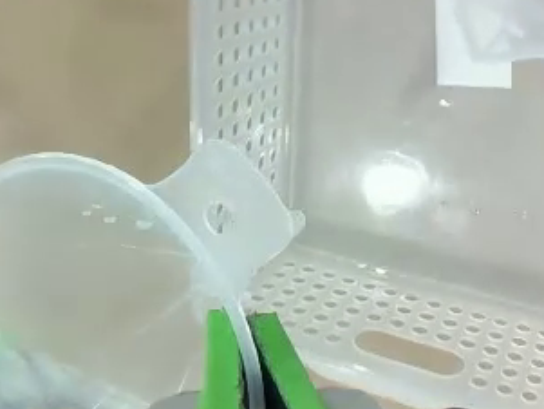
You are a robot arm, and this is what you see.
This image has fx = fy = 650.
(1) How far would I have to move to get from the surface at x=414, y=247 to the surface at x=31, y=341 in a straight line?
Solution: About 21.7 cm.
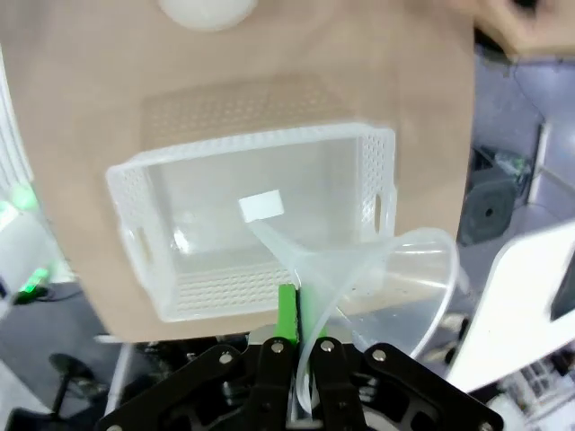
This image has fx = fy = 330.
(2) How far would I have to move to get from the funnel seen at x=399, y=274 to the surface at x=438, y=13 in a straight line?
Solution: About 33.4 cm.
